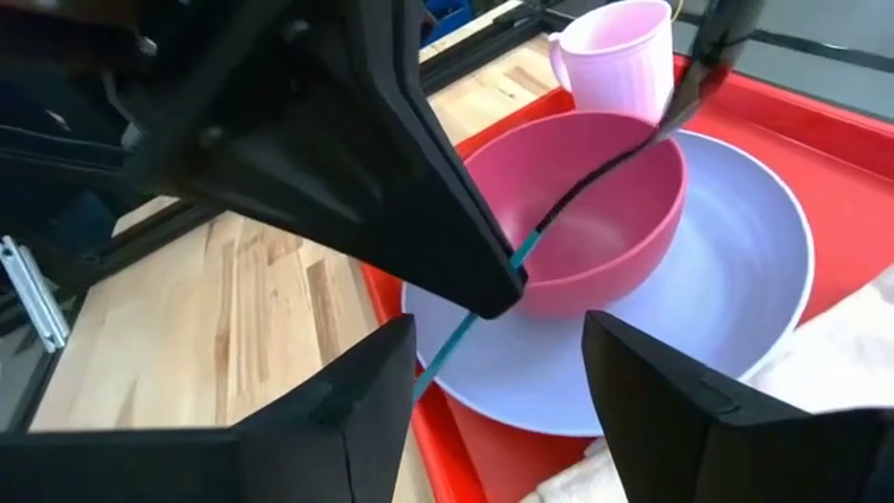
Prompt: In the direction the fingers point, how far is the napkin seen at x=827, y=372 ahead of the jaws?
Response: The napkin seen at x=827, y=372 is 8.8 cm ahead.

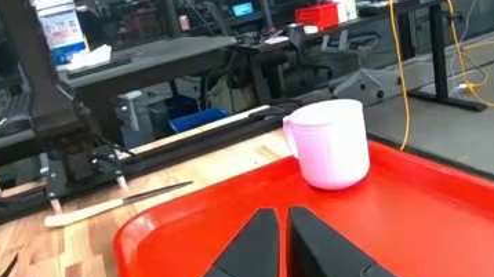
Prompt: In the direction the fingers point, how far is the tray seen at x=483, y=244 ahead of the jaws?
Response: The tray seen at x=483, y=244 is 23.5 cm ahead.

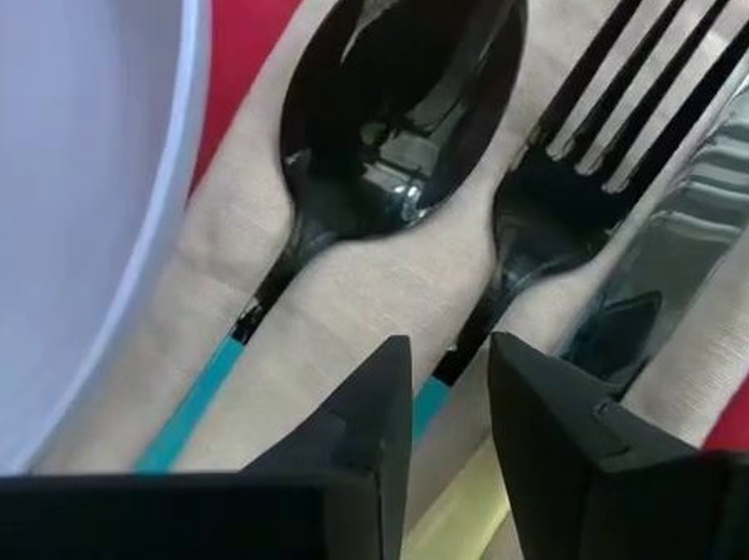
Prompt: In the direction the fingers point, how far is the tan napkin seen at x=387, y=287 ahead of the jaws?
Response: The tan napkin seen at x=387, y=287 is 1.4 cm ahead.

